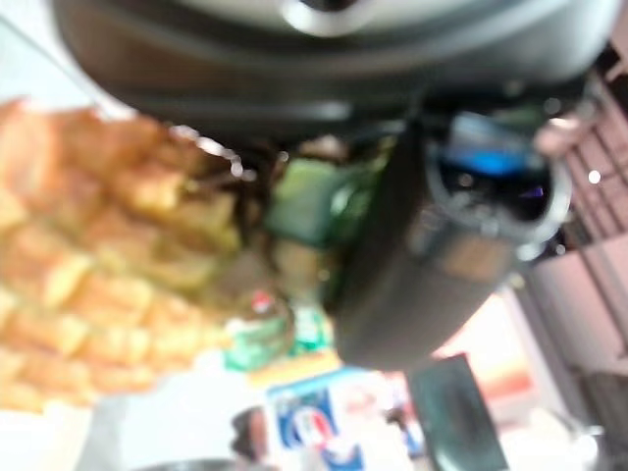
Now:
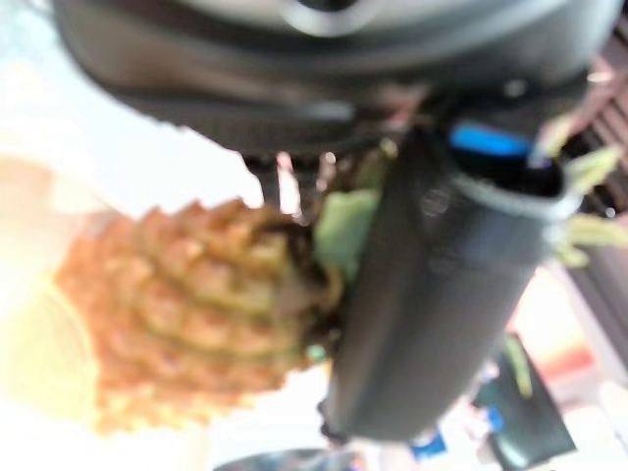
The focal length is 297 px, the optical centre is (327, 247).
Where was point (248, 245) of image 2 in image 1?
moved
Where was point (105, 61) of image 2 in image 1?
on the gripper
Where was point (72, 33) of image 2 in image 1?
on the gripper
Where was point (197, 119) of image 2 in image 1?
on the gripper
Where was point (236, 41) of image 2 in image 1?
on the gripper
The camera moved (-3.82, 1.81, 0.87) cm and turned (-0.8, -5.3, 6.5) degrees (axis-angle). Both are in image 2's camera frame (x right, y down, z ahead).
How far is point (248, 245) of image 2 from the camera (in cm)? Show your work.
In image 1: it moved, so can't triangulate
Depth ≈ 8.9 cm
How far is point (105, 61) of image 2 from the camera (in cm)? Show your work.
In image 1: it moves with the camera, so can't triangulate
Depth ≈ 4.7 cm
